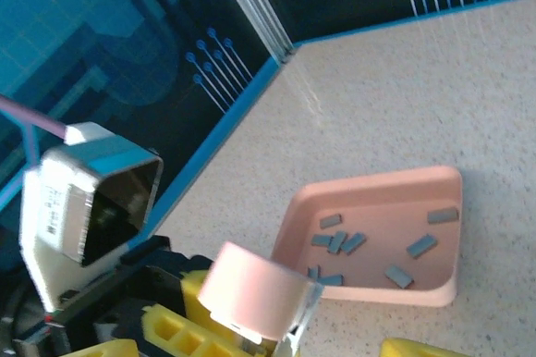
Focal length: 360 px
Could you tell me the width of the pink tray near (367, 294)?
17.9 cm

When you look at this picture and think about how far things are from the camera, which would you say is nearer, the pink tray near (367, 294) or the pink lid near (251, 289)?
The pink lid

